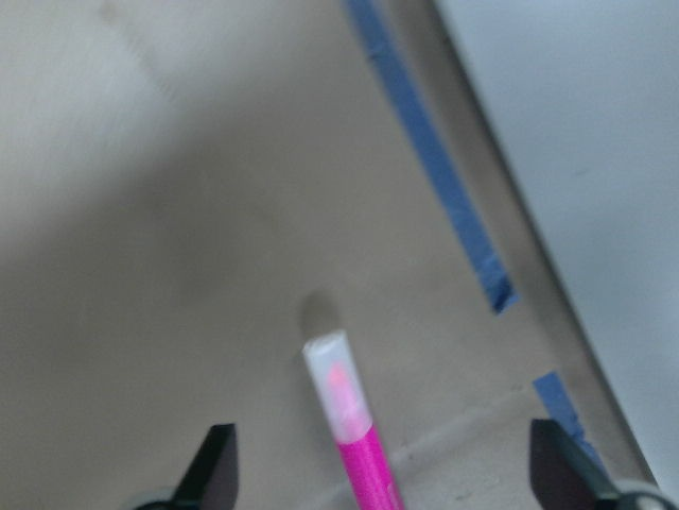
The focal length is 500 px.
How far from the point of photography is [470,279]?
0.603ft

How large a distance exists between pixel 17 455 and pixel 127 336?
6.6cm

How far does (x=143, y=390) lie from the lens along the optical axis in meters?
0.185

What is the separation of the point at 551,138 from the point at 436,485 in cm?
14.4

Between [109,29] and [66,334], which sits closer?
[109,29]

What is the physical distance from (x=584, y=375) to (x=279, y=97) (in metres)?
0.156

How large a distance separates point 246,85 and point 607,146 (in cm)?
12.5

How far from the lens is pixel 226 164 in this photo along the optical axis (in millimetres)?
167

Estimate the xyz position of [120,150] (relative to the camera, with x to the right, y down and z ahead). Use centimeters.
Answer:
(-7.5, -3.4, 16.3)

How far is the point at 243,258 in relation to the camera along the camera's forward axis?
0.175 metres

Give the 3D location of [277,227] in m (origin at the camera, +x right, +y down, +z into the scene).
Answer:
(-0.025, -0.009, 0.173)

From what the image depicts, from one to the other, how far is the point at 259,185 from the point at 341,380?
0.252ft

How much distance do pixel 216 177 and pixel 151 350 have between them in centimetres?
6.8

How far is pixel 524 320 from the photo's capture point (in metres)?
0.189

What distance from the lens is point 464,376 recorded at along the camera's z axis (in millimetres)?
194

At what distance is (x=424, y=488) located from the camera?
206mm

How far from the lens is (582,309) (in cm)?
18.7

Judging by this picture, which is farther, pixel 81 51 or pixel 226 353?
pixel 226 353

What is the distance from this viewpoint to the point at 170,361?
0.600 feet

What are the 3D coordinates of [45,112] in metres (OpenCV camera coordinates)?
(-0.098, -0.046, 0.160)

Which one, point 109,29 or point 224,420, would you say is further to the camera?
point 224,420
